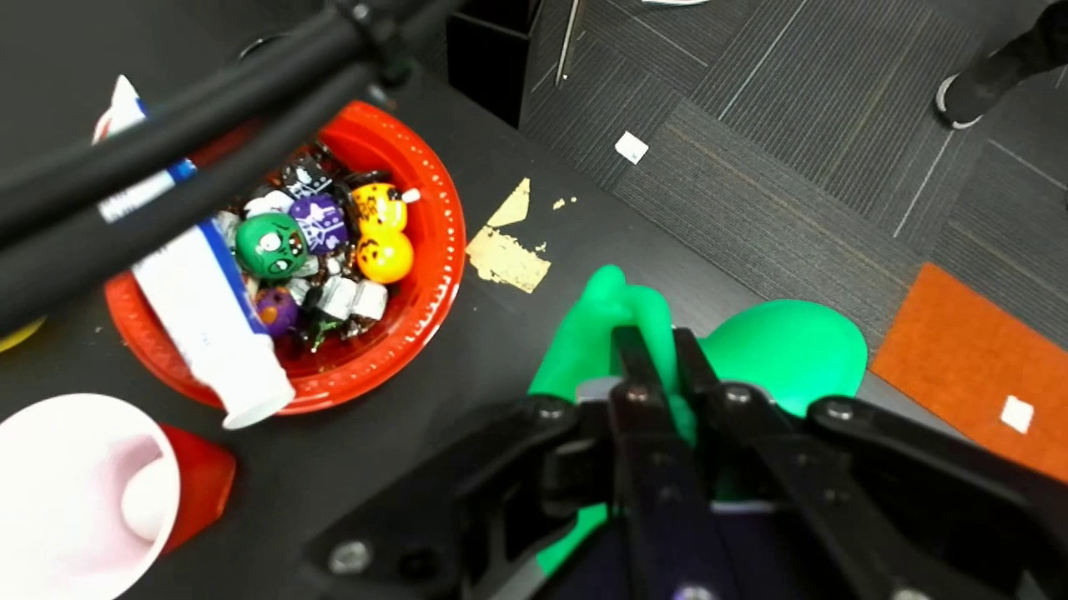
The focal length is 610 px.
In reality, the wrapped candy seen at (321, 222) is 2.1 cm wide.
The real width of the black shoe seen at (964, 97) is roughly 9.4 cm.
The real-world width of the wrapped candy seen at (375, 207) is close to 3.0 cm.
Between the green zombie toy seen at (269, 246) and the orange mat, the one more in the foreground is the green zombie toy.
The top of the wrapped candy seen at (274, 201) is 5.1 cm above the table.
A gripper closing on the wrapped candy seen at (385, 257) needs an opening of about 3.0 cm.
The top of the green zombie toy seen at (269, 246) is 6.6 cm above the table.
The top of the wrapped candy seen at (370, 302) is 2.9 cm above the table.
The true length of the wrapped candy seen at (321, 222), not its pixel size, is 3.0 cm.
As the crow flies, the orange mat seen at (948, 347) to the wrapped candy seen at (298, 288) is 133.3 cm.
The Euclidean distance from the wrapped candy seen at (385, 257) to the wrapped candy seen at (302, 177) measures 6.0 cm.
